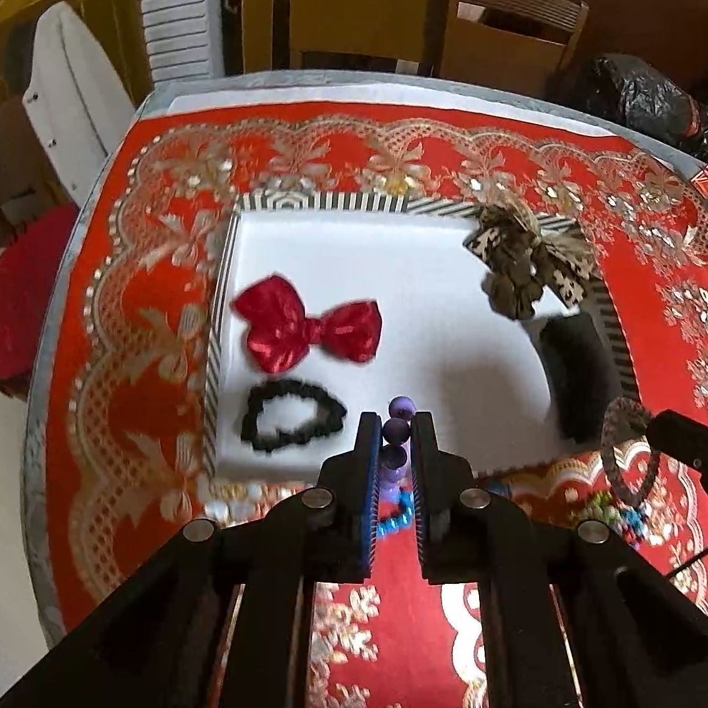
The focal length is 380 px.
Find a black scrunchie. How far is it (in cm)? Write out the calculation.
Pixel: (329, 417)
Edges: (283, 379), (298, 445)
Size in pixels = √((298 - 283)² + (445 - 379)²) = 68 px
Real size ≈ 4.7 cm
Depth = focal length × real size / size in pixels = 380 × 4.7 / 68 = 26.3 cm
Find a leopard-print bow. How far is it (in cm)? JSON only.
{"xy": [527, 259], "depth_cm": 33.6}
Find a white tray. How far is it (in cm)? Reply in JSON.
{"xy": [471, 367], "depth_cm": 30.0}
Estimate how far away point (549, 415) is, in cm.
29.3
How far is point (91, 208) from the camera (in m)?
0.302
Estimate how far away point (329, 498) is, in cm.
7.4
